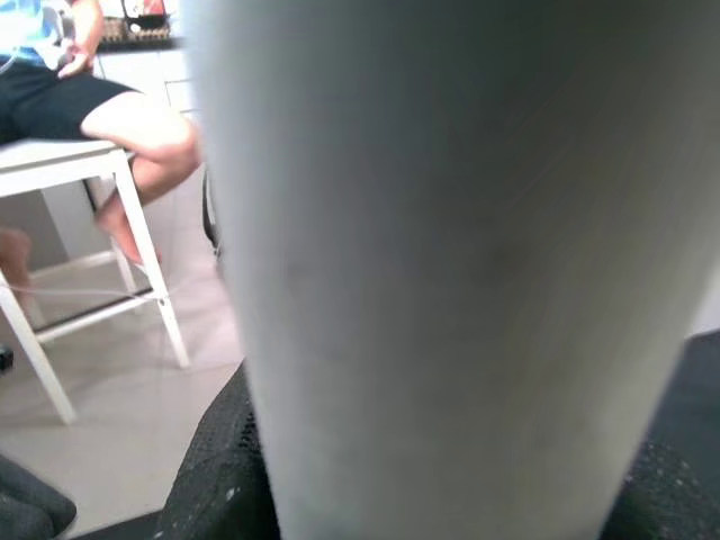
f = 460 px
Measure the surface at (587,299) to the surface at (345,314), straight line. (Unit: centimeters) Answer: 2.5
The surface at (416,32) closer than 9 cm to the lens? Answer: yes
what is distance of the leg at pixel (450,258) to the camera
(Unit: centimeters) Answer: 4.5
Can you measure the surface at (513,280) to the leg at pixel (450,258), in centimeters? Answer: 0.7
